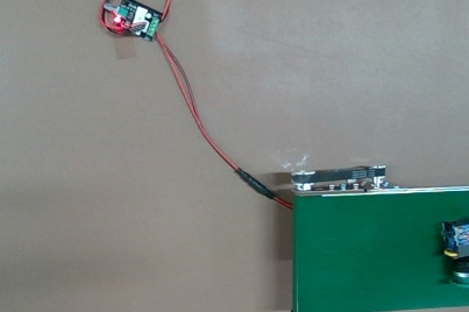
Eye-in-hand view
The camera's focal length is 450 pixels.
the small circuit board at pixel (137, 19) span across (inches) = 1.3
